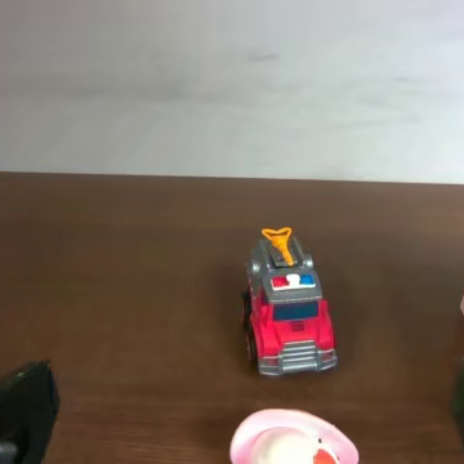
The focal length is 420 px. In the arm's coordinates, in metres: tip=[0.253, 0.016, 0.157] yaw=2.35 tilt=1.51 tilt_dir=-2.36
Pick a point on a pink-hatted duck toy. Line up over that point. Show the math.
Pink-hatted duck toy: at (293, 442)
Where the gripper would land: below the picture
Error right in the picture ~ 0.019 m
Error up in the picture ~ 0.065 m
Picture right, in the arm's axes = (cos(yaw), sin(yaw)) = (cos(2.35), sin(2.35)) = (-0.703, 0.711)
Picture up, in the arm's axes = (-sin(yaw), cos(yaw)) = (-0.711, -0.703)
Move = error right * picture right + error up * picture up = 0.019 * (-0.703, 0.711) + 0.065 * (-0.711, -0.703) = (-0.060, -0.032) m
Goal = tip + move = (0.253, 0.016) + (-0.060, -0.032) = (0.193, -0.016) m
Length of the move = sqrt((-0.060)**2 + (-0.032)**2) = 0.068 m
Already lined up (within 0.02 m)? 0.068 >= 0.02, so no
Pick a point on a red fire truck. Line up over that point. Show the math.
Red fire truck: at (286, 316)
Where the gripper would land: below the picture
Error right in the picture ~ 0.022 m
Error up in the picture ~ 0.163 m
Picture right, in the arm's axes = (cos(yaw), sin(yaw)) = (cos(2.35), sin(2.35)) = (-0.703, 0.711)
Picture up, in the arm's axes = (-sin(yaw), cos(yaw)) = (-0.711, -0.703)
Move = error right * picture right + error up * picture up = 0.022 * (-0.703, 0.711) + 0.163 * (-0.711, -0.703) = (-0.131, -0.099) m
Goal = tip + move = (0.253, 0.016) + (-0.131, -0.099) = (0.122, -0.083) m
Length of the move = sqrt((-0.131)**2 + (-0.099)**2) = 0.164 m
Already lined up (within 0.02 m)? 0.164 >= 0.02, so no
